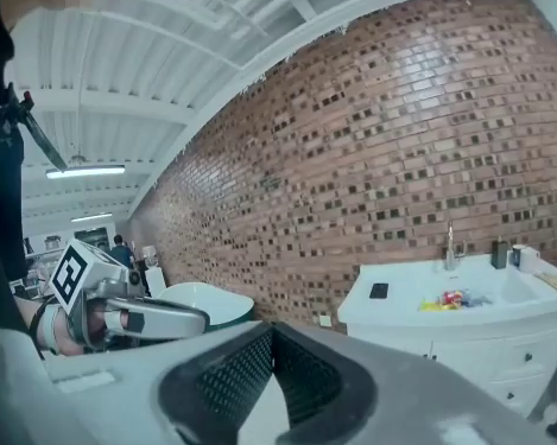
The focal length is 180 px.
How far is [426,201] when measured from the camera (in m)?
0.806

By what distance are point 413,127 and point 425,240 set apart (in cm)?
62.0

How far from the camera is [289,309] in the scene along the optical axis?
1.421 m

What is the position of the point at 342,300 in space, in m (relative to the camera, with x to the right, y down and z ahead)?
(0.447, 0.540, 1.142)

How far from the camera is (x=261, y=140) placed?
4.570 ft

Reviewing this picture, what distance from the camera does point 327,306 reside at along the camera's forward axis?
1214 millimetres

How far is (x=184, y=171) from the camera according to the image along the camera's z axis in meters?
2.166

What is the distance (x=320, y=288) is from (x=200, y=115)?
7.359 ft

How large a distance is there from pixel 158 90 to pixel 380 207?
2443 mm

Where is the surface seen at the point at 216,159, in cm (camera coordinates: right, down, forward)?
(-63.2, -65.3, 174.8)

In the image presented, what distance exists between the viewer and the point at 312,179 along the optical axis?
1.184m

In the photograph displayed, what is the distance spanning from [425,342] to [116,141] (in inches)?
146.25

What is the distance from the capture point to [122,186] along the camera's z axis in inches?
137.27

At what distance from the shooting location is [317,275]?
4.069 feet

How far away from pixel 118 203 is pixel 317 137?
19.052ft

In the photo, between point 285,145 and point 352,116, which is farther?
point 285,145

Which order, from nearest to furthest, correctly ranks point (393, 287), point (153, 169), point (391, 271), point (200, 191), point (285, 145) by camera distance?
point (393, 287) → point (391, 271) → point (285, 145) → point (200, 191) → point (153, 169)

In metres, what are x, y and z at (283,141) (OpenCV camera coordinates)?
(0.037, -0.602, 1.281)

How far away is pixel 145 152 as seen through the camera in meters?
2.597

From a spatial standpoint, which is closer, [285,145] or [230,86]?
[285,145]

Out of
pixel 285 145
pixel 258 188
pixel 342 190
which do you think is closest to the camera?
pixel 342 190

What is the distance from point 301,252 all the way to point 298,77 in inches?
51.25

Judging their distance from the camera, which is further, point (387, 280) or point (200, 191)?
point (200, 191)
